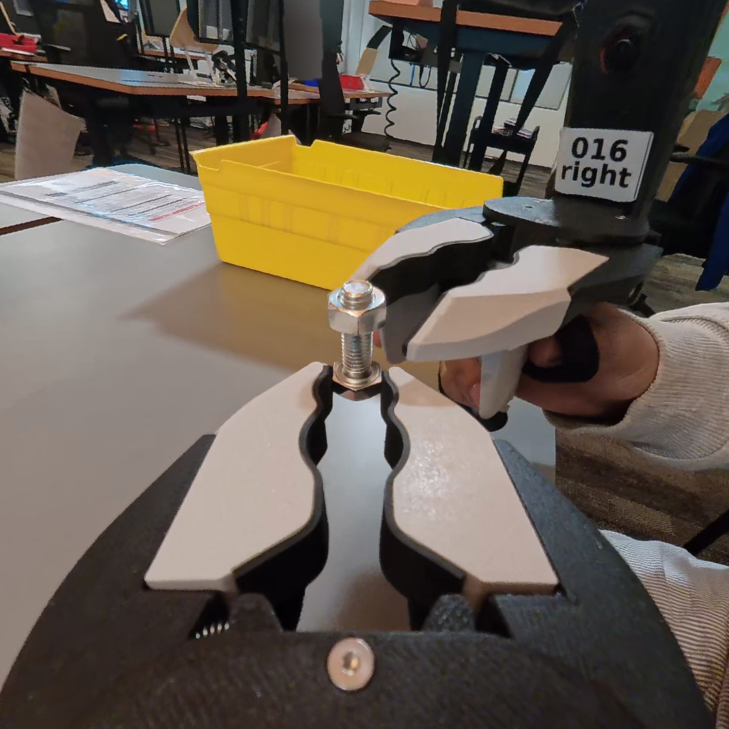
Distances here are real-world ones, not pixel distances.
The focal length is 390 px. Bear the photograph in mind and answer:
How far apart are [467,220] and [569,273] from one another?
72 millimetres

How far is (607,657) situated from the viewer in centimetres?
5.1

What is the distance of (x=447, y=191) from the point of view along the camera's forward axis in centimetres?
50.0

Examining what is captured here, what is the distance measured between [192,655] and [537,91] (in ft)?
5.670

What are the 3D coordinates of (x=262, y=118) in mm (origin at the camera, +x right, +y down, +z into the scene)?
(-881, -2101, 3564)

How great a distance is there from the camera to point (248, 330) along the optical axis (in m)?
0.338

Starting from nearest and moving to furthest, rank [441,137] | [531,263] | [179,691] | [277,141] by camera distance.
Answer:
[179,691] < [531,263] < [277,141] < [441,137]

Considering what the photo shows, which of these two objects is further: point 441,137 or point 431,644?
point 441,137

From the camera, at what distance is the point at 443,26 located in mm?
1353

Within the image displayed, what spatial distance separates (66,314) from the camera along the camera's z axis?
323 millimetres

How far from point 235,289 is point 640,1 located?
1.102 feet

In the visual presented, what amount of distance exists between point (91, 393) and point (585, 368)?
28.3cm

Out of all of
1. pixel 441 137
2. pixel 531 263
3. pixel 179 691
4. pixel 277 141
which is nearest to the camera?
pixel 179 691

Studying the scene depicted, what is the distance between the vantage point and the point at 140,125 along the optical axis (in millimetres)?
4752

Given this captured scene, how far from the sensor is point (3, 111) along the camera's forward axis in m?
3.906

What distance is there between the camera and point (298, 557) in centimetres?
6.7

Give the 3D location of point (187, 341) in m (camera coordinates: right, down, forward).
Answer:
(-0.141, -0.017, 0.313)

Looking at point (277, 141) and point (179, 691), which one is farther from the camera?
point (277, 141)

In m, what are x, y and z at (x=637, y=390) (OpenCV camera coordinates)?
(0.153, 0.016, 0.221)

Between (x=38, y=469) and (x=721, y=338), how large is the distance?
38.5cm

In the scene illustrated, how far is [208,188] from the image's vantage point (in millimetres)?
384

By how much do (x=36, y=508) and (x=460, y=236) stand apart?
23.6cm
